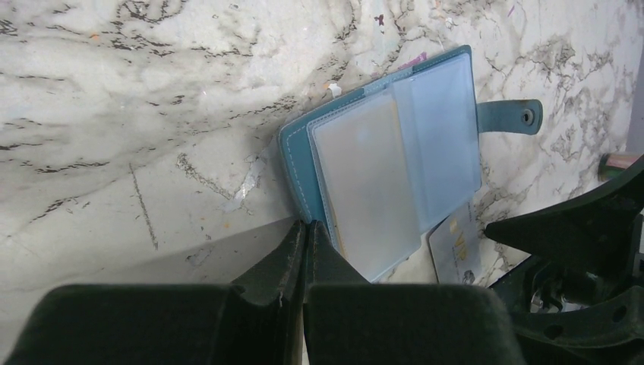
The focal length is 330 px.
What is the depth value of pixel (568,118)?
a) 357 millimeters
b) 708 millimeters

a

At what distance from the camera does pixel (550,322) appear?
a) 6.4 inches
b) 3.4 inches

a

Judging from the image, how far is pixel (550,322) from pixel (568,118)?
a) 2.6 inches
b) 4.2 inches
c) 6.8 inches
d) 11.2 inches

d

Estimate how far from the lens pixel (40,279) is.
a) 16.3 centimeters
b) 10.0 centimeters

b

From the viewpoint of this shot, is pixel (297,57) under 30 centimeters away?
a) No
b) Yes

b

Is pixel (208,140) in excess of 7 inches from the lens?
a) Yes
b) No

b

